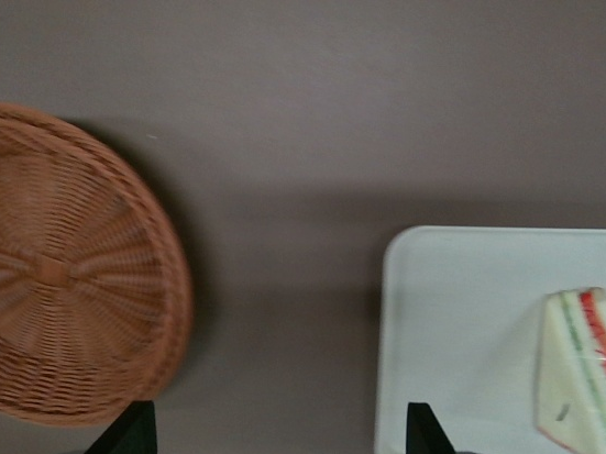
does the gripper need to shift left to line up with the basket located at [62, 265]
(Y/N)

Y

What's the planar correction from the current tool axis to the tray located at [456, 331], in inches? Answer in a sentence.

Move the gripper 5.7 in to the right and 1.8 in down.

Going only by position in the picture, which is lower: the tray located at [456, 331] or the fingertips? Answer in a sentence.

The fingertips are lower in the picture.

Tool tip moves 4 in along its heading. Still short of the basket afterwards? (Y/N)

Y

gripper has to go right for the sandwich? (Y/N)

Y

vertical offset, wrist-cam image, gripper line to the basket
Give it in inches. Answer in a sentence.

That's 0.7 in up, gripper frame.

